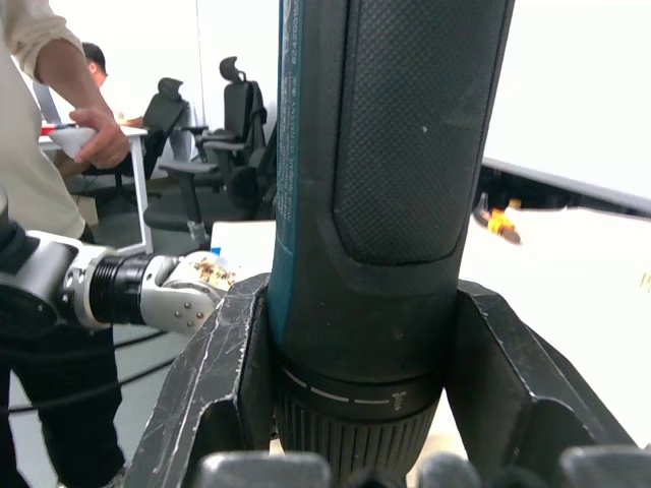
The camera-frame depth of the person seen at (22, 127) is 0.611 m.
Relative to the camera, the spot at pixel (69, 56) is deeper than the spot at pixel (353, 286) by 0.568 m.
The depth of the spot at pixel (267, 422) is 0.072 m.
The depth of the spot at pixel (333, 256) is 0.065 m.
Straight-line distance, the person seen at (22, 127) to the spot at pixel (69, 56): 0.136 m.
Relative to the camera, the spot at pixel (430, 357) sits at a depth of 0.077 m.
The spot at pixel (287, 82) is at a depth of 0.063 m.
